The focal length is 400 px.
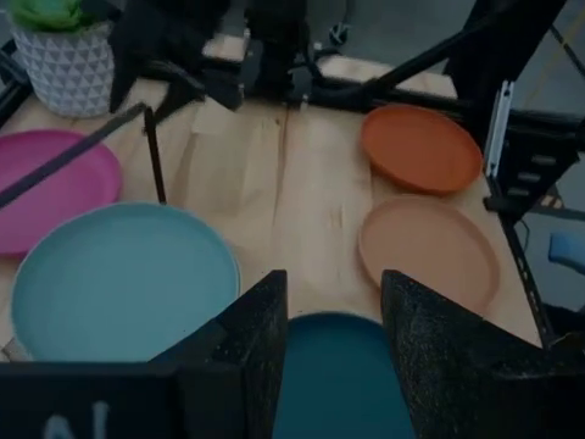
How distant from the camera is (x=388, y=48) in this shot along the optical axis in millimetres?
2687

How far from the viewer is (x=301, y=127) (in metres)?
0.655

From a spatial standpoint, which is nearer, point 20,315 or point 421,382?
point 421,382

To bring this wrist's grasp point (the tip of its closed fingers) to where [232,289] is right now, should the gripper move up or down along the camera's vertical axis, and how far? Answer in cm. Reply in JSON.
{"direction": "down", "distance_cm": 4.6}

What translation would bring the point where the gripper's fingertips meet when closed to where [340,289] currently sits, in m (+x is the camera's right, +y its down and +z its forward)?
(0.044, 0.063, 0.355)

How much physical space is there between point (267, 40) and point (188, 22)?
0.269 metres

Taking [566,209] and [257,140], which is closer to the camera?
[257,140]

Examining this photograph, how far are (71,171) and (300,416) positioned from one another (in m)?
0.413

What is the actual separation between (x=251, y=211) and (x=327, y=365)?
23.4 centimetres

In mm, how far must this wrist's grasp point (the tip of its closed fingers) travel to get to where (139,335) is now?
292

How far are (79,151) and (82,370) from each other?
0.309m

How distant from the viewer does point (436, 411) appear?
0.238ft

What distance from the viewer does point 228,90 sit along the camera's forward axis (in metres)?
0.414

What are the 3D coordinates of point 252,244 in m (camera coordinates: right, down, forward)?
(-0.048, 0.031, 0.487)

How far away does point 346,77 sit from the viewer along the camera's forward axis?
30.27 inches

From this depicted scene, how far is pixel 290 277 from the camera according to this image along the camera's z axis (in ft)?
1.522

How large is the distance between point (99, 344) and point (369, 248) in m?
0.321

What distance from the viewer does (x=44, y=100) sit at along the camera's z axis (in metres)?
0.580

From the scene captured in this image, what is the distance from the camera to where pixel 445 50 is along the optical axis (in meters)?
0.613

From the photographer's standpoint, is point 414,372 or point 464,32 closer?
point 414,372

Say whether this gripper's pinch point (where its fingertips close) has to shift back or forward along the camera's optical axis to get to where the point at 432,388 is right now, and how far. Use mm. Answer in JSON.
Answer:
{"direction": "back", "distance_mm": 35}

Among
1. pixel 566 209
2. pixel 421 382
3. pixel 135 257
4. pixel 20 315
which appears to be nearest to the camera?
pixel 421 382

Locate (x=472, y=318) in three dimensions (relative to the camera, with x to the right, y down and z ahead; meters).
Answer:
(0.035, 0.019, 0.075)

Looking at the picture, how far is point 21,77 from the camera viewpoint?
23.52 inches

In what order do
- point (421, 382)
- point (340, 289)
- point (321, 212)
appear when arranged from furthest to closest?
point (321, 212) > point (340, 289) > point (421, 382)

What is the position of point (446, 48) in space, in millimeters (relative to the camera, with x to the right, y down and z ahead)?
(242, -269, 610)

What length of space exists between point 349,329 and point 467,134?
0.459m
